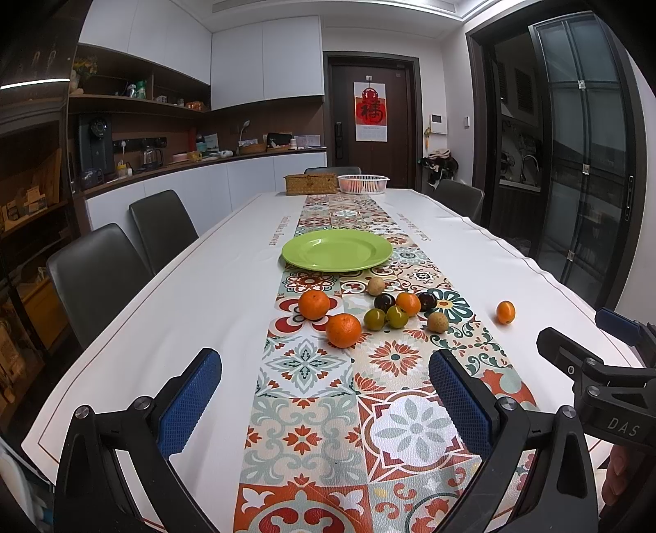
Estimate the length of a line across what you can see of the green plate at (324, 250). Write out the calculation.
Real span ≈ 21.8 cm
Opposite edges: (282, 250), (392, 250)
Span in the image = 392 - 282 = 110 px
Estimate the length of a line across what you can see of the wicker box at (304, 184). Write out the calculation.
Real span ≈ 25.6 cm
Opposite edges: (285, 185), (337, 183)
Span in the image = √((337 - 285)² + (185 - 183)²) = 52 px
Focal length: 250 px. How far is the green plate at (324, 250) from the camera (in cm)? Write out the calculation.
Distance = focal length × real span / span in the image = 250 × 21.8 / 110 = 49.5 cm
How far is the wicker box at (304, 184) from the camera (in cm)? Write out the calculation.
Distance = focal length × real span / span in the image = 250 × 25.6 / 52 = 123.1 cm
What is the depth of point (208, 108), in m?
1.747
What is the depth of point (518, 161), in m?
2.056
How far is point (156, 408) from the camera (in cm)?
6.0
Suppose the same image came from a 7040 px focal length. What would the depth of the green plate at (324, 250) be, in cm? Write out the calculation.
Distance = focal length × real span / span in the image = 7040 × 21.8 / 110 = 1395.2 cm
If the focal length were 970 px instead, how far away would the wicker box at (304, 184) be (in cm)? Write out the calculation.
Distance = focal length × real span / span in the image = 970 × 25.6 / 52 = 477.5 cm
